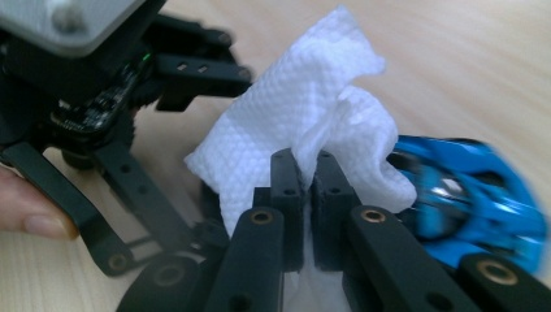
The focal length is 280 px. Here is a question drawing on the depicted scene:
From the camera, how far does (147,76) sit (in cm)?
12.1

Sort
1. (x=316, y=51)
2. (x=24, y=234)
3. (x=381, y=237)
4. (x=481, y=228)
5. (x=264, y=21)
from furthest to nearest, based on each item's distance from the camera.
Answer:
(x=264, y=21)
(x=24, y=234)
(x=481, y=228)
(x=316, y=51)
(x=381, y=237)

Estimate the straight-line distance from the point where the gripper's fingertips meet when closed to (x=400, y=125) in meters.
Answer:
0.093

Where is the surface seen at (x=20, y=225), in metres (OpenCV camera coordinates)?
(-0.084, 0.023, 0.092)

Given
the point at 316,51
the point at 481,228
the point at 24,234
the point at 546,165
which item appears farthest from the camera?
the point at 24,234

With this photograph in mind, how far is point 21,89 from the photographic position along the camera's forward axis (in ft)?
0.301

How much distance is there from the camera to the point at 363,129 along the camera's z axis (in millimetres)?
96

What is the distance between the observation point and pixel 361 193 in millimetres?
95

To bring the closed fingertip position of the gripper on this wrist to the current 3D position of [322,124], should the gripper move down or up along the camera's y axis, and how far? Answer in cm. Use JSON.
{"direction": "up", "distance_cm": 1.7}

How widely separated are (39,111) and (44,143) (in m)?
0.017

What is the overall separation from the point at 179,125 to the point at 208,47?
0.071 metres

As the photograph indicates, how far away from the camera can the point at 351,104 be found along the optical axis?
0.324 feet

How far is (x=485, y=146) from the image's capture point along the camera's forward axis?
0.129 m

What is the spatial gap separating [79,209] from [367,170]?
9.7 cm

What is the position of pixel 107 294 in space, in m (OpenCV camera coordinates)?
(-0.088, 0.073, 0.148)

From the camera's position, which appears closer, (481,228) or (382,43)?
(481,228)

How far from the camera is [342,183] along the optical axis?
7.7cm

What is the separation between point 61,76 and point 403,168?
12.9 cm

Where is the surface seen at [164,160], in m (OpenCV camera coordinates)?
(-0.073, 0.003, 0.186)

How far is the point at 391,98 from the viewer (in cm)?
18.2

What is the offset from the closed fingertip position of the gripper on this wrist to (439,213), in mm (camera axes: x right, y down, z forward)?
(61, 18, 6)

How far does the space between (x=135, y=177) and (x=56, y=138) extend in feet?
0.110

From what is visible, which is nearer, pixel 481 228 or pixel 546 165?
pixel 481 228

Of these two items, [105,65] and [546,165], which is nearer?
[105,65]

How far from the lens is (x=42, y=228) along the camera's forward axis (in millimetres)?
91

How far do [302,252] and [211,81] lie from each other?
97 millimetres

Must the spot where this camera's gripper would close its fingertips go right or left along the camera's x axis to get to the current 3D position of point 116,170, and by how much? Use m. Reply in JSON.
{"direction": "left", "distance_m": 0.067}
